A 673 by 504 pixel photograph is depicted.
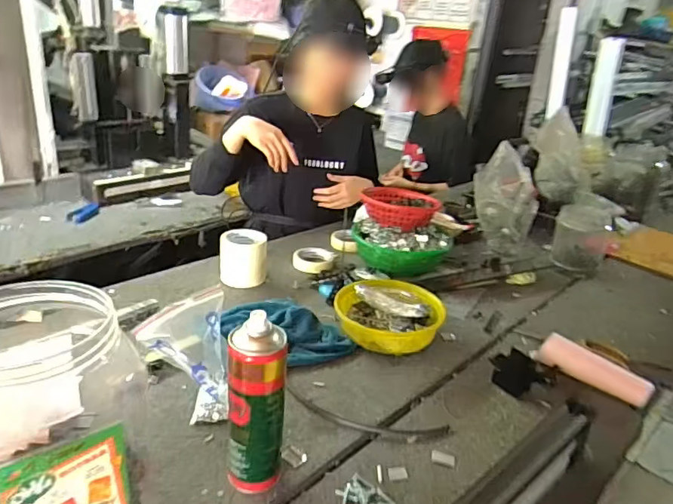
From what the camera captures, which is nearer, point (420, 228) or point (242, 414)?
point (242, 414)

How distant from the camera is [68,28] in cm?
186.3

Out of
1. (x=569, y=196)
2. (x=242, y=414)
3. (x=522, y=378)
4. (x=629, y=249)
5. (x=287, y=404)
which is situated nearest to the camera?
(x=242, y=414)

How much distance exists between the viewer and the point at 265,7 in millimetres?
2470

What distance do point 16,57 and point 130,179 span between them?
0.535m

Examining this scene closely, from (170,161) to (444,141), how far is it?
1.249 metres

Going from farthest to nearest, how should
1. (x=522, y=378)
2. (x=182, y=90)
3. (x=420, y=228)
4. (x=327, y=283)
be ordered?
(x=182, y=90) → (x=420, y=228) → (x=327, y=283) → (x=522, y=378)

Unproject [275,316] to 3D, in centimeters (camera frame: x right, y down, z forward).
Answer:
(-11.1, 11.8, 95.4)

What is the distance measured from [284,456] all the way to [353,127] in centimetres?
117.9

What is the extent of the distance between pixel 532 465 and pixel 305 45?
122.2 centimetres

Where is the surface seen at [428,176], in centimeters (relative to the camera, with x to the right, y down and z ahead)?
(44.3, -36.3, 249.6)

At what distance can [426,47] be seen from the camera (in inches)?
100.30

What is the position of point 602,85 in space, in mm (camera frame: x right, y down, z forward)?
(1067, -668, 2091)

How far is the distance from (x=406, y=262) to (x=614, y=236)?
905 mm

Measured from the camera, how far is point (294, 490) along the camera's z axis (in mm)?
638

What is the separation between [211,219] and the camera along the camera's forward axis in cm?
185.1

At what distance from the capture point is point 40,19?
179.8 centimetres

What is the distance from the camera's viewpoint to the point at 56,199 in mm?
1916

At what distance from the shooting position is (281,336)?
0.579m

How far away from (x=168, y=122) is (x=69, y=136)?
0.387 meters

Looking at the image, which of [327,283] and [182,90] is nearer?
[327,283]

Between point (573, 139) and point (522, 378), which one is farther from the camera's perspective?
point (573, 139)

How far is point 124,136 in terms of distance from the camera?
212.2 centimetres
